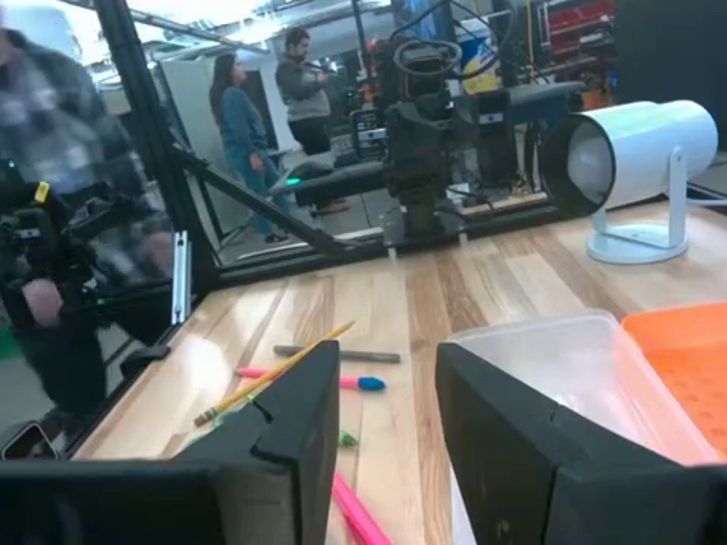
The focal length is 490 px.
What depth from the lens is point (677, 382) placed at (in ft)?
1.171

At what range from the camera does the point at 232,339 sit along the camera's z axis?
1.976ft

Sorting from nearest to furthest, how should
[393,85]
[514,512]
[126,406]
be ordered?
[514,512], [126,406], [393,85]

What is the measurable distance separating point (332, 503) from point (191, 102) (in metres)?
4.055

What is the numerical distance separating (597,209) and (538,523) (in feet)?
1.677

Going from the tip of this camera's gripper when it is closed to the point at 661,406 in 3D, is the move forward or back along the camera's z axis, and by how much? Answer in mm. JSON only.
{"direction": "forward", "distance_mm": 196}

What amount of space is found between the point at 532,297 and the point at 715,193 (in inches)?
12.79

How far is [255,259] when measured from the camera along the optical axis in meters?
0.831

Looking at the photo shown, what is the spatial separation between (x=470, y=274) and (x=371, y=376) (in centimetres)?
22.9

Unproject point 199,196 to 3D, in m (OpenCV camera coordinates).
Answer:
(-0.256, -0.118, 0.756)

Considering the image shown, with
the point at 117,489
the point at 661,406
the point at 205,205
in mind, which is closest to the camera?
the point at 117,489

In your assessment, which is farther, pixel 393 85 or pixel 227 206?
pixel 227 206

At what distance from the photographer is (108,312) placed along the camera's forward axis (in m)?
0.828

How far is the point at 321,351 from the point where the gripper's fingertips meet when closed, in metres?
0.018

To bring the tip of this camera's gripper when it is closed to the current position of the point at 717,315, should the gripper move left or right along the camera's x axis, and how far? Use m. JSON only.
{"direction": "right", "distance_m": 0.262}

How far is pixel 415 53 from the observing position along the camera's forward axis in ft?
1.897

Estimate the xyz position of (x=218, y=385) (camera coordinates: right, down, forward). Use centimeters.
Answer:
(-15.0, 11.7, 50.4)

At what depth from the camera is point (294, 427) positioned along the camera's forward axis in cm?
6.7

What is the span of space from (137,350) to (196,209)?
243 millimetres

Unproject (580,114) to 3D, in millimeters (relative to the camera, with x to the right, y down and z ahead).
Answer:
(221, -162, 513)

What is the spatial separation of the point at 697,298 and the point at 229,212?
0.617 meters

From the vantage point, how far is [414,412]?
1.298 feet

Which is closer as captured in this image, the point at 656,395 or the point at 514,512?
the point at 514,512

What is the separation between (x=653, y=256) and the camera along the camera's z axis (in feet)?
1.789

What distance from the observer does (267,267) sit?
79.9 cm

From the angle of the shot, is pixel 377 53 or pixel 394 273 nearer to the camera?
pixel 377 53

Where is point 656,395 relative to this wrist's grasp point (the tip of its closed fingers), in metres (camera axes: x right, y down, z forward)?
(0.176, 0.057, 0.203)
